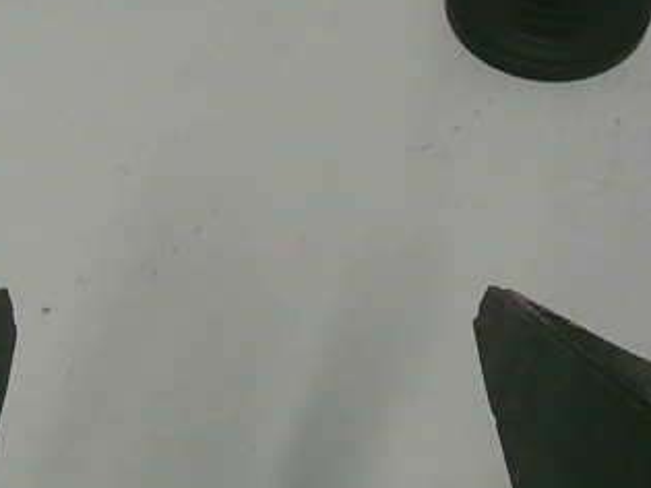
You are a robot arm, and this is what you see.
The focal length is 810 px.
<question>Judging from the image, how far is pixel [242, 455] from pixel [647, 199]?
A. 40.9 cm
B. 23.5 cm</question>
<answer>B</answer>
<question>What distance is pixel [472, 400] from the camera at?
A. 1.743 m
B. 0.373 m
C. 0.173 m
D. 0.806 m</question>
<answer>B</answer>
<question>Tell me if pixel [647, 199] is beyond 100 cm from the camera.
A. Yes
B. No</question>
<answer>B</answer>
